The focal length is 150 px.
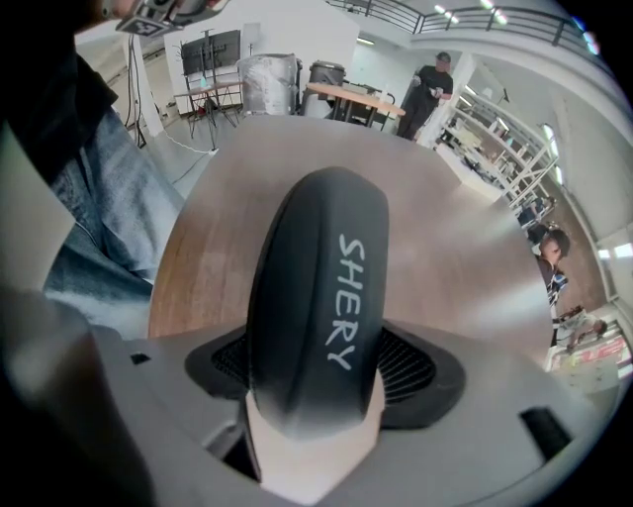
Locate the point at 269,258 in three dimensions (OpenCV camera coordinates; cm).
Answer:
(-2.9, 0.5, 8.6)

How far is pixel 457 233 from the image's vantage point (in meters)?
0.20

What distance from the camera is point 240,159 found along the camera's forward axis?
0.671ft

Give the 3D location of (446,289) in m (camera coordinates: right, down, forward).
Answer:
(0.159, 0.049, 0.151)

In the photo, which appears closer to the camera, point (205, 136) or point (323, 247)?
point (323, 247)

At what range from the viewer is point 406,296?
14.0 centimetres

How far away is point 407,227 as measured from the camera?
185mm

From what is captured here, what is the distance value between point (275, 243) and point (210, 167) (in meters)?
0.22

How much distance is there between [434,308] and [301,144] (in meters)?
0.33

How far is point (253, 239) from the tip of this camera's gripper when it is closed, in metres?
0.10

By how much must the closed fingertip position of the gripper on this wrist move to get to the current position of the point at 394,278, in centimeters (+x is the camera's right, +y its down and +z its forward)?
(8.7, -2.3, 4.1)

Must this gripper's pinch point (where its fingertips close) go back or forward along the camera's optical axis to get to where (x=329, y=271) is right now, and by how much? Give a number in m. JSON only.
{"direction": "back", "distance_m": 0.022}

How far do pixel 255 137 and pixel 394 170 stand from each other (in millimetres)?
281

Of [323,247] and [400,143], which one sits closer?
[323,247]

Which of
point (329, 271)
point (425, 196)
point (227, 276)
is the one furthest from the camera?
point (425, 196)

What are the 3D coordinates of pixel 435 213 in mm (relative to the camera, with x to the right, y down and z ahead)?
(200, -63, 215)

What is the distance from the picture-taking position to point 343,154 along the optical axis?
0.806 feet

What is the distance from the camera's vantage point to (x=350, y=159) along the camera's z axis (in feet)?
0.79

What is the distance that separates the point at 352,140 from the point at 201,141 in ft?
8.20

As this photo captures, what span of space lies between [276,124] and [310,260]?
0.37 meters

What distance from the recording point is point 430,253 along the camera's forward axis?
17.2 cm

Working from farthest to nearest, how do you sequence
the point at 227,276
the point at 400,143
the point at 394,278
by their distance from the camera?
the point at 400,143 > the point at 394,278 > the point at 227,276

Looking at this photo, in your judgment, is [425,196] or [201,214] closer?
[201,214]

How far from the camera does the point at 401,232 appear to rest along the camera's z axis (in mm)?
179

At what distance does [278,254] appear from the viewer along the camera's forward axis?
87mm

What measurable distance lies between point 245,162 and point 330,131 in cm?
21.9

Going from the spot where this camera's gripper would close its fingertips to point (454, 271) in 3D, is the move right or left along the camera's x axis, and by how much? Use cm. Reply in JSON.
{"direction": "right", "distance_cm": 19.5}
